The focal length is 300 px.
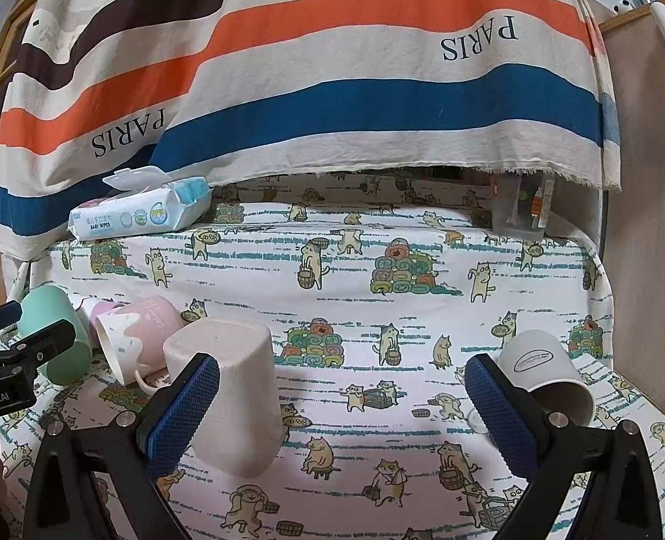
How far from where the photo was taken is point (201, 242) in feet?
1.050

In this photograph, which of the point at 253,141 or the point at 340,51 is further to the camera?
the point at 253,141

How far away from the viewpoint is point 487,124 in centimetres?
27.6

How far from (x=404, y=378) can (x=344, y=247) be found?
0.157 meters

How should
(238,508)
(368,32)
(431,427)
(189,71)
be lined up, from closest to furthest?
(238,508) < (431,427) < (368,32) < (189,71)

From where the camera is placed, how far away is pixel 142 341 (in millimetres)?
252

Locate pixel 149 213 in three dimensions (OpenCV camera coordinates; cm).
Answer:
(-22.1, -6.8, 30.4)

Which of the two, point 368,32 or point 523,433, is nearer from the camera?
point 523,433

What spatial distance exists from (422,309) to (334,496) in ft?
0.760

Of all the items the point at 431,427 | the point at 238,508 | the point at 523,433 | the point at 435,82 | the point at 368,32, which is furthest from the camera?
the point at 435,82

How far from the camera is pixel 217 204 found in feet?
1.424

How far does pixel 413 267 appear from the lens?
31.9 centimetres

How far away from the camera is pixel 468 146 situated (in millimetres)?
312

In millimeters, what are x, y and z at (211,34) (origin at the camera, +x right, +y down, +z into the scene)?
(-185, -352, 311)

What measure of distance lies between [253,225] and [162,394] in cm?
31.4

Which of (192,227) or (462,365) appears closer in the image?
(462,365)

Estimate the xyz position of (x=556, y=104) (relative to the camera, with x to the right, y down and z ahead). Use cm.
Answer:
(23.3, -17.5, 20.7)

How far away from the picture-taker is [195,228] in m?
0.340

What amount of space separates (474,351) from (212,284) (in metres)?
0.331

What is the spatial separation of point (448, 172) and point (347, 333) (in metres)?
0.321

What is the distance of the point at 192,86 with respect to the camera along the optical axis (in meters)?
0.313

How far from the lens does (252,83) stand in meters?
0.319

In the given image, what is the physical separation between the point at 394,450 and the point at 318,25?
0.459 meters
